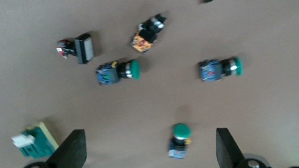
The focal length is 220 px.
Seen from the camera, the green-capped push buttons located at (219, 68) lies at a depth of 17 inches.
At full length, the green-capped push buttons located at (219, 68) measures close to 3 inches.
